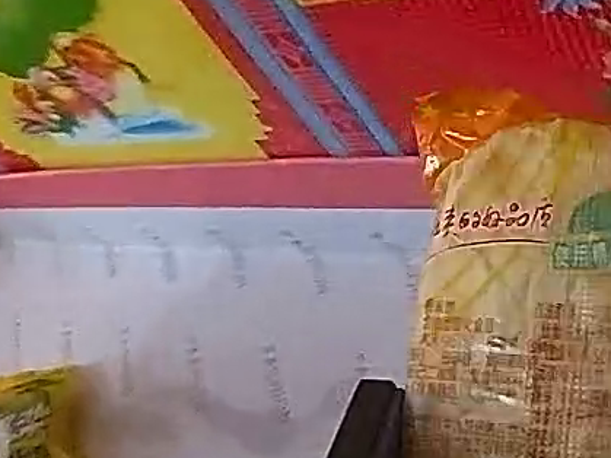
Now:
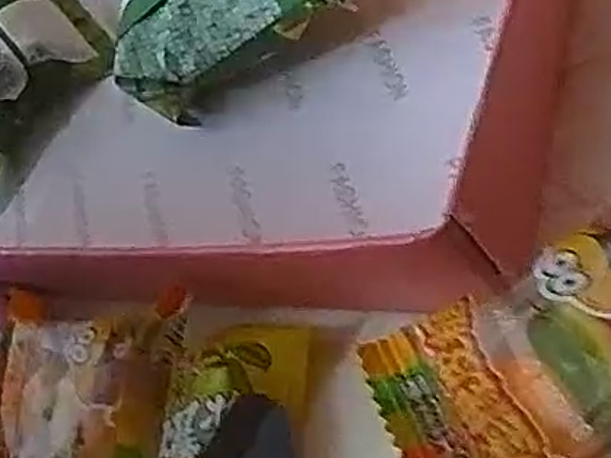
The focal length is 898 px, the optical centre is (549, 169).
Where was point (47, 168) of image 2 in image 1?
out of view
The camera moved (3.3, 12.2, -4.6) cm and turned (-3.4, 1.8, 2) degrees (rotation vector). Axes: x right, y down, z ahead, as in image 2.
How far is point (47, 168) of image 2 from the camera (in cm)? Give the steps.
Match in image 1: out of view, so can't triangulate
Depth by eye ≈ 21.3 cm
